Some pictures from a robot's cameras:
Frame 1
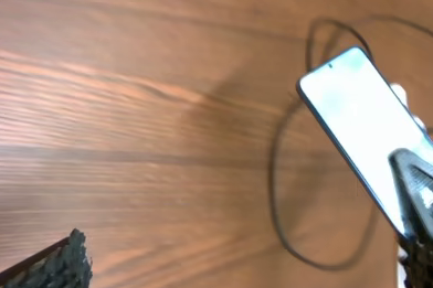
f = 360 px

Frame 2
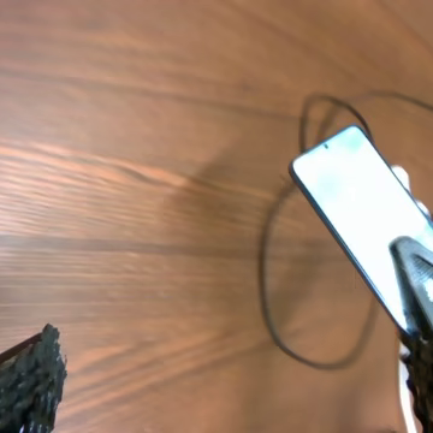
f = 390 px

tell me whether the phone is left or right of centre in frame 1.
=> right
